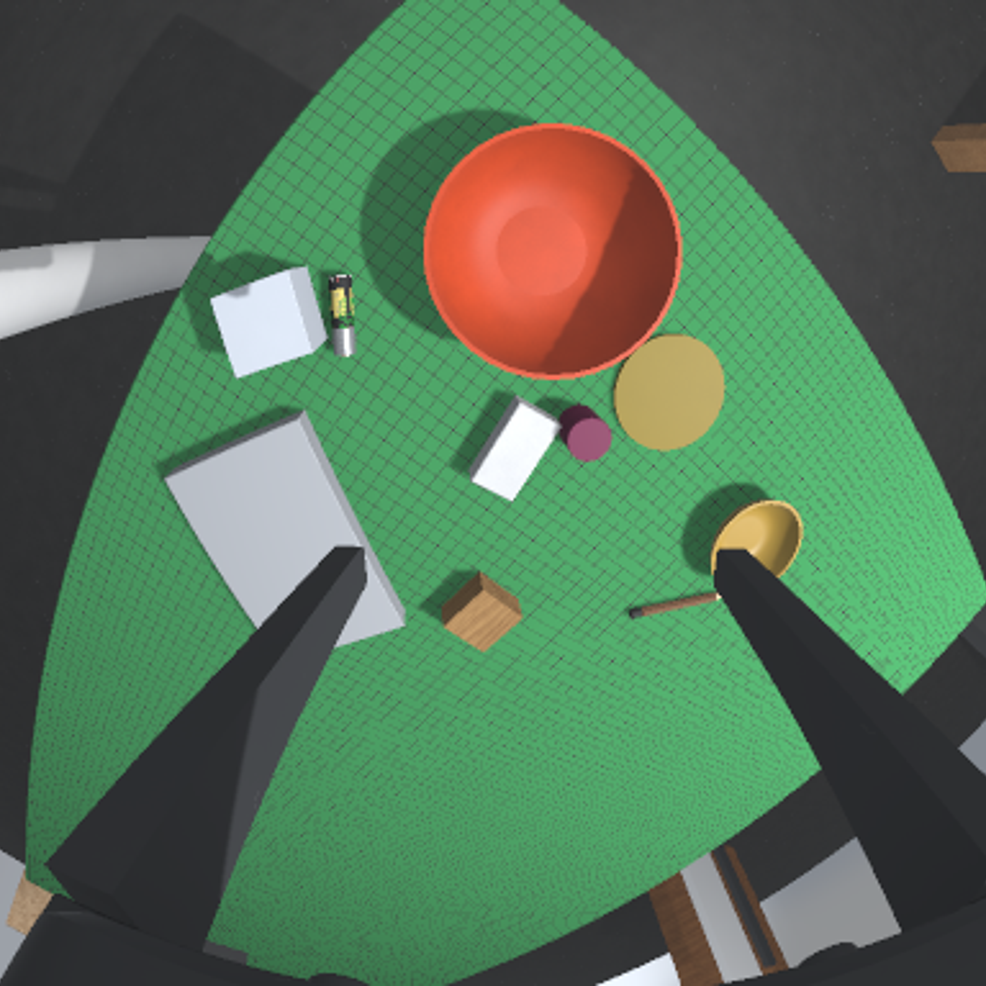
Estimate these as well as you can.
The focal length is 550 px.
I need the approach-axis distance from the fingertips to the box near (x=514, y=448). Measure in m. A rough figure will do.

About 0.23m.

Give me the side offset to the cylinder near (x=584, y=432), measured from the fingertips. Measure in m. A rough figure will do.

Right 0.03m.

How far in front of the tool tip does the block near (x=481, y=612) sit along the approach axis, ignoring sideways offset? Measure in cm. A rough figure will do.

About 24cm.

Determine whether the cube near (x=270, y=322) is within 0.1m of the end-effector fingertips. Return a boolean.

False

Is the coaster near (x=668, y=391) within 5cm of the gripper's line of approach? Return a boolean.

False

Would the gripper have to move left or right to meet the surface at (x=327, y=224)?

Left.

